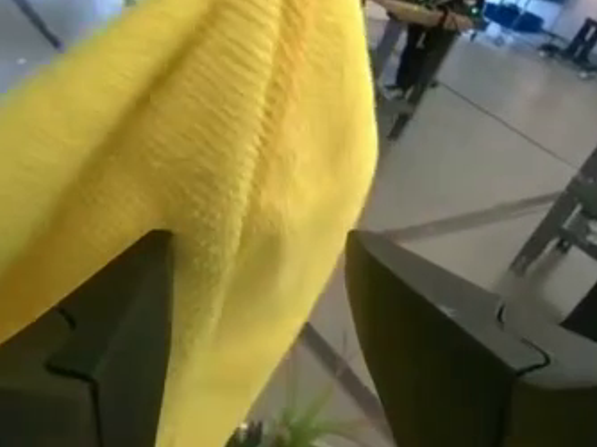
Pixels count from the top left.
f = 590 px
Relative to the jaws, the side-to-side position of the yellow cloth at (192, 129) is 15 mm left.
